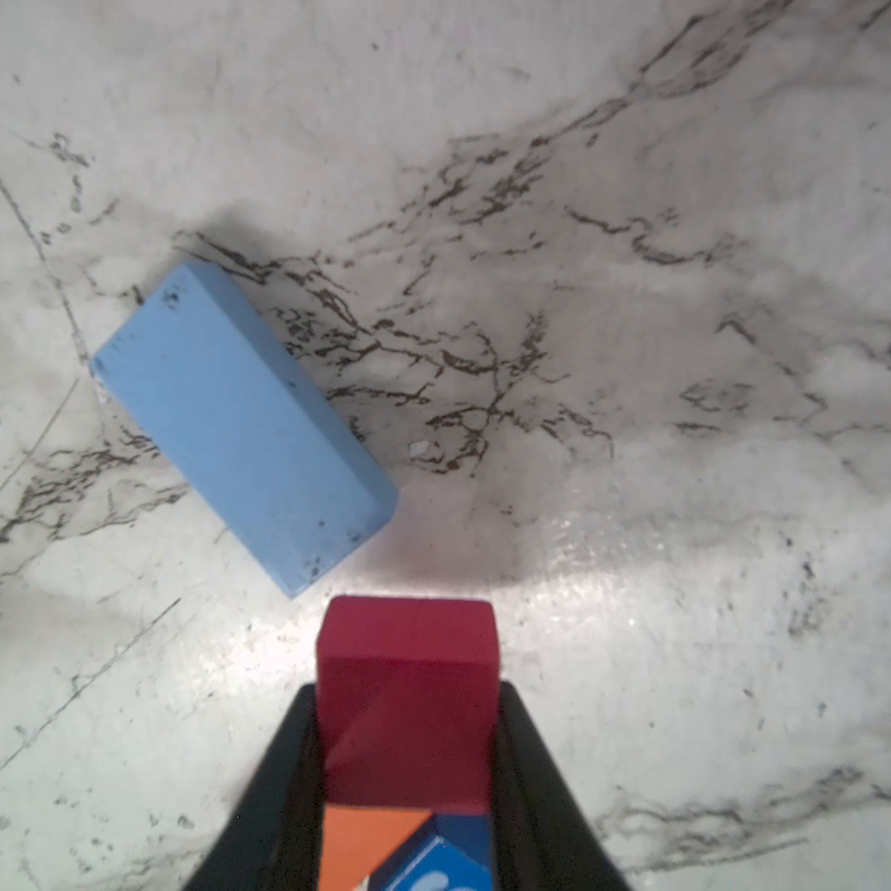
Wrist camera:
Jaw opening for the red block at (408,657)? 29 mm
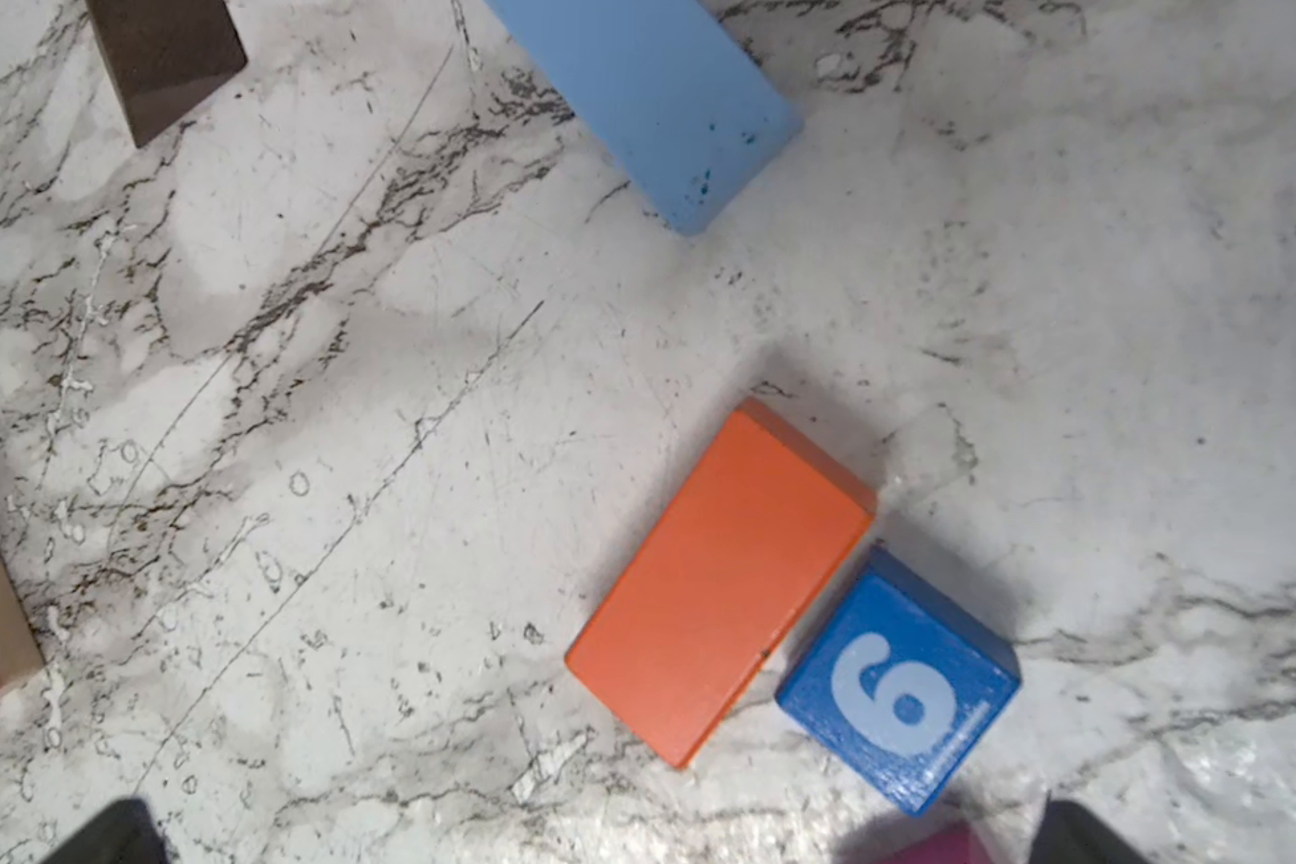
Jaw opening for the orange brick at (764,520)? 29 mm
